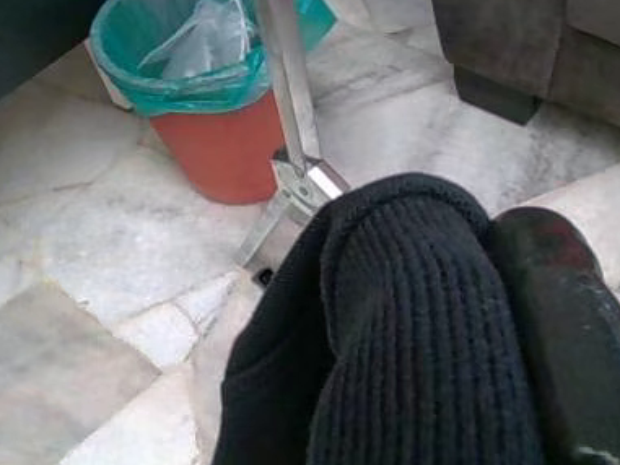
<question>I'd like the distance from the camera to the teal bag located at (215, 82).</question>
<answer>approximately 29.6 in</answer>
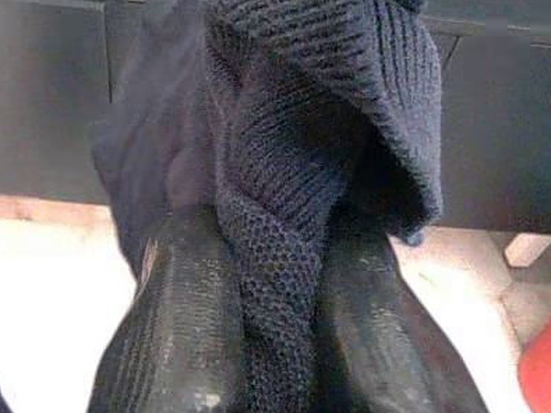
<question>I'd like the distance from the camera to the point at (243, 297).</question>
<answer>approximately 2.7 in</answer>
